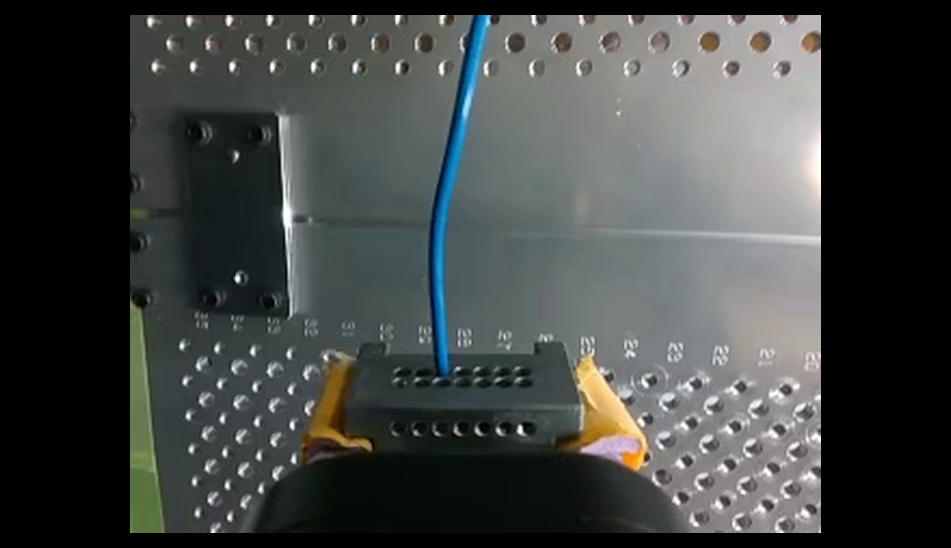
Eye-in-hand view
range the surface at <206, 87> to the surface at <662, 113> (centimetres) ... 21.0
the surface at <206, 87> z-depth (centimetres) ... 30.9
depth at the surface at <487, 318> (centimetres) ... 31.7
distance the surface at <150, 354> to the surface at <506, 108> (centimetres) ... 23.0
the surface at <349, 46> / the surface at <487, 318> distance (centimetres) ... 14.1
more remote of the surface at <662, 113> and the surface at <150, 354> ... surface at <150, 354>
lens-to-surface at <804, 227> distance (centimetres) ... 28.9
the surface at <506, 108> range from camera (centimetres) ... 29.4
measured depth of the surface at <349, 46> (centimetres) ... 29.6
